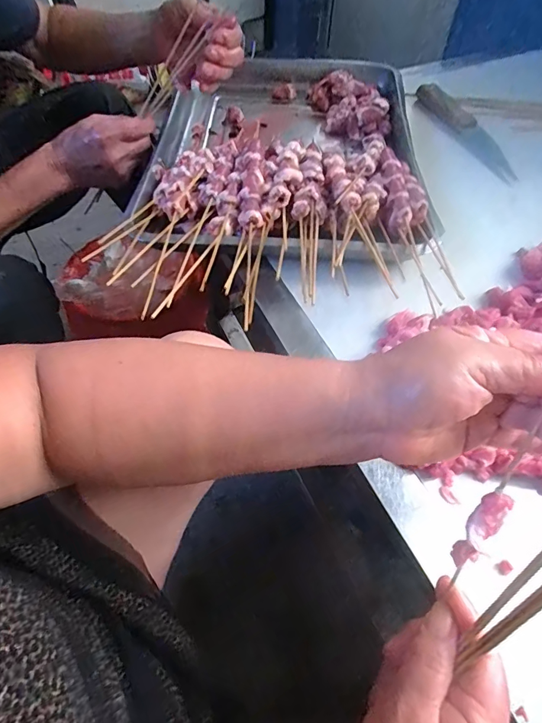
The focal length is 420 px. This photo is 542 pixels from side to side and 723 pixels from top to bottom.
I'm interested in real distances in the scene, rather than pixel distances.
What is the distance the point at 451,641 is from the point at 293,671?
1.967 ft

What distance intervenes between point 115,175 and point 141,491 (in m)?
0.396

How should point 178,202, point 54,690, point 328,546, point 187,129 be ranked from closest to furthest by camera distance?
point 54,690 → point 178,202 → point 187,129 → point 328,546

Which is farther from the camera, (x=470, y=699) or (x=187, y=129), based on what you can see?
(x=187, y=129)

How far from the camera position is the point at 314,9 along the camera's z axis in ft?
5.461

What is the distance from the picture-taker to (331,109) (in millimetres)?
614

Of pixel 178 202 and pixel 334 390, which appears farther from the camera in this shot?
pixel 178 202

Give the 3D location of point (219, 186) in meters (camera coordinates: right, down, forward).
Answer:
(-0.055, -0.186, 0.445)

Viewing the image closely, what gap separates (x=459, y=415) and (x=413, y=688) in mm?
146

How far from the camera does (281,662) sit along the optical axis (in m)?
0.720

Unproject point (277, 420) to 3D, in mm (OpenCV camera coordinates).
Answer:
(4, 34, 239)

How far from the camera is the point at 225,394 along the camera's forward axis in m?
0.240

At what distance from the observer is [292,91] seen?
63.8 centimetres

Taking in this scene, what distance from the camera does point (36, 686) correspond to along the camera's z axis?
0.192m

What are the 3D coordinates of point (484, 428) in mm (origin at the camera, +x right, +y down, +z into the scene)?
(127, 40, 250)

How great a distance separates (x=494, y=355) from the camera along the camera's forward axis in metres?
0.217

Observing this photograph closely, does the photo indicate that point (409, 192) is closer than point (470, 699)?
No

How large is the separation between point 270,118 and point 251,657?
88.7 cm

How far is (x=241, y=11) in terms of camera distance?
5.572ft

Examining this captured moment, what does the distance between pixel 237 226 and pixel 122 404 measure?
25.3 centimetres

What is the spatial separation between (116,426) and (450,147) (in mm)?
597

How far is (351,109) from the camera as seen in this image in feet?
1.947

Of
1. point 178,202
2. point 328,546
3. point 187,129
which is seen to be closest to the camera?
point 178,202
